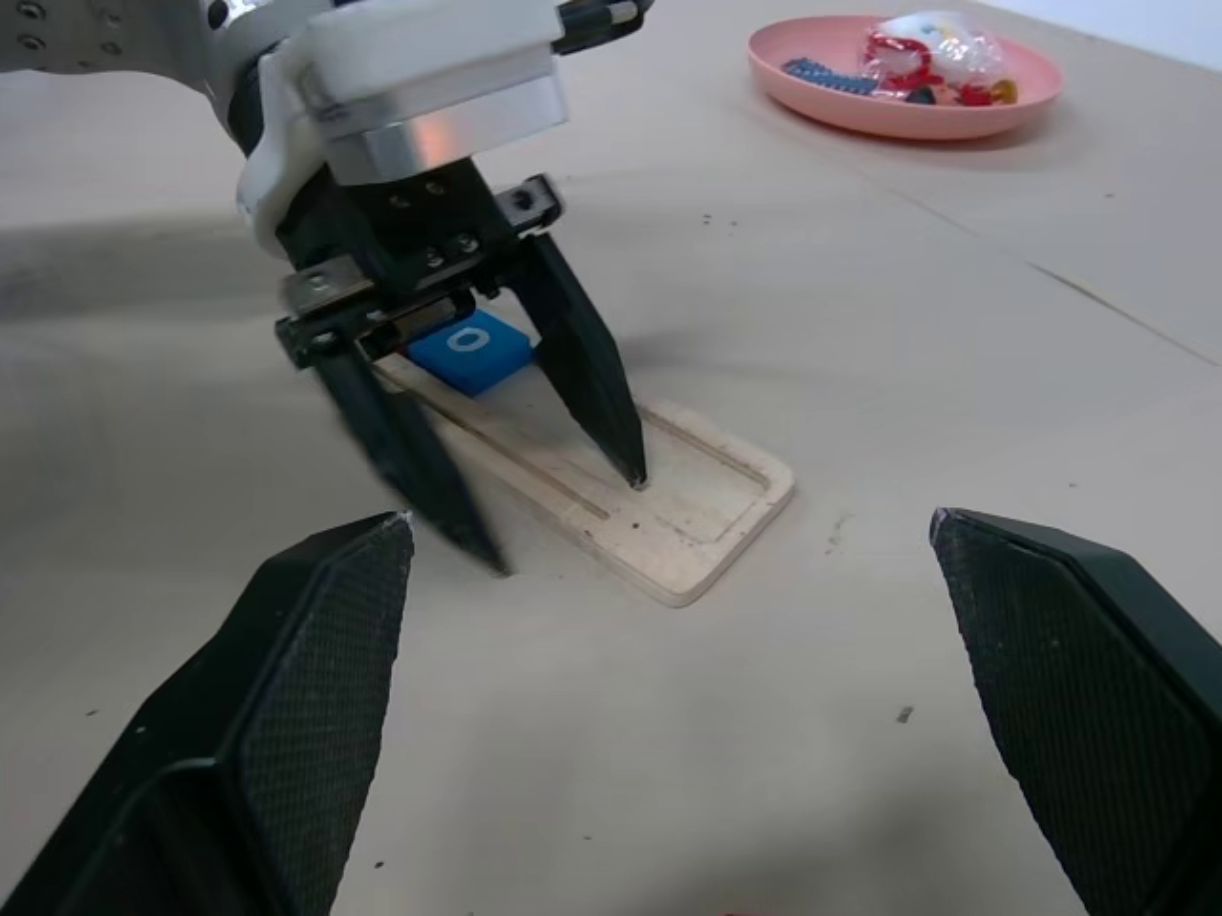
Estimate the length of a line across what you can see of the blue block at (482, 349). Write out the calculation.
Actual span ≈ 3.4 cm
Edges: (433, 374), (519, 331)
Span in pixels = √((519 − 433)² + (374 − 331)²) = 96 px
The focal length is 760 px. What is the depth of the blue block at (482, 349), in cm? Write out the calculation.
Distance from the camera = focal length × actual span / span in pixels = 760 × 3.4 / 96 = 26.9 cm
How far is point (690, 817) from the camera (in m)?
0.15
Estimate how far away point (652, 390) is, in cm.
25.3
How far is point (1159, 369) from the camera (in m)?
0.27
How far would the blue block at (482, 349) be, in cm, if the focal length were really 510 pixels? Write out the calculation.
Distance from the camera = focal length × actual span / span in pixels = 510 × 3.4 / 96 = 18.1 cm
